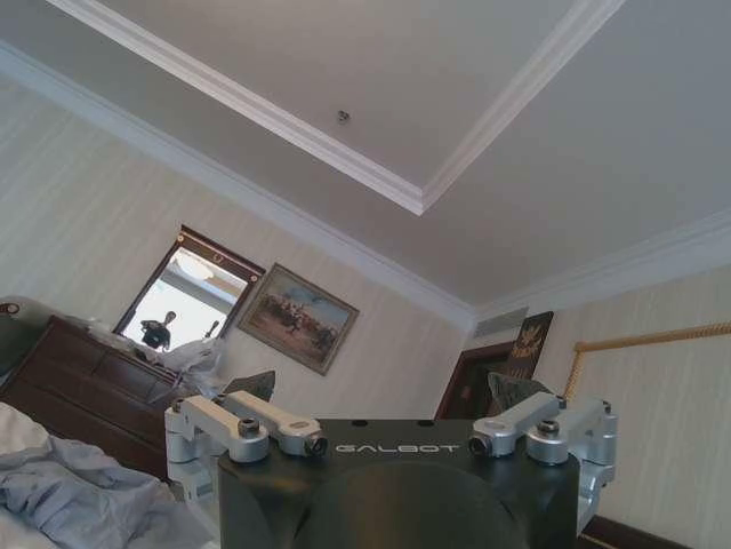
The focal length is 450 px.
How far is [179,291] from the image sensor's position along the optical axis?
11.109 ft

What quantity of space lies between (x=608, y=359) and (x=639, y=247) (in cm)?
60.6

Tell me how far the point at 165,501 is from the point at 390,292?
2772 mm

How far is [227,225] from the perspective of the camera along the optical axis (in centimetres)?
361.8

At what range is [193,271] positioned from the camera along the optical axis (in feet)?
11.283

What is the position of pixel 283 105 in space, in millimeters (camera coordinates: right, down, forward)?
(-481, -1065, 2773)

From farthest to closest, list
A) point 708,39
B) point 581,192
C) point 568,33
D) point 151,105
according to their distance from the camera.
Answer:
point 151,105
point 581,192
point 568,33
point 708,39

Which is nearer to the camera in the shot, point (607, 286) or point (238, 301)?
point (607, 286)

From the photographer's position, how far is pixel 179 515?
1.223m

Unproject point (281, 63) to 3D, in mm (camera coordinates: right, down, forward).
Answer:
(-437, -1170, 2438)

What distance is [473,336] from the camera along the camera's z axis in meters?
3.715

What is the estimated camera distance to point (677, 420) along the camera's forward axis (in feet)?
5.245

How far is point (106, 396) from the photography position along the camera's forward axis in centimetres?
271.9

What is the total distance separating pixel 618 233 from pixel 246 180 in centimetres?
273.2

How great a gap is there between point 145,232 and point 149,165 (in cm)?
57.3

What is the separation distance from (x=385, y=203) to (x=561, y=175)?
3.994 ft

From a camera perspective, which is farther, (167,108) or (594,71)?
(167,108)

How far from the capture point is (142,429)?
106.89 inches

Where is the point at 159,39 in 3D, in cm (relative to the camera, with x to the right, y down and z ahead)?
(-124.3, -146.3, 272.9)

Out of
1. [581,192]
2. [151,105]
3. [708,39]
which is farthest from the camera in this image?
[151,105]

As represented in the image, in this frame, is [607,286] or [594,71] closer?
[594,71]

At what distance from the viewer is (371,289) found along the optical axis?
375.5cm

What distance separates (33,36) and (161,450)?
3005 millimetres
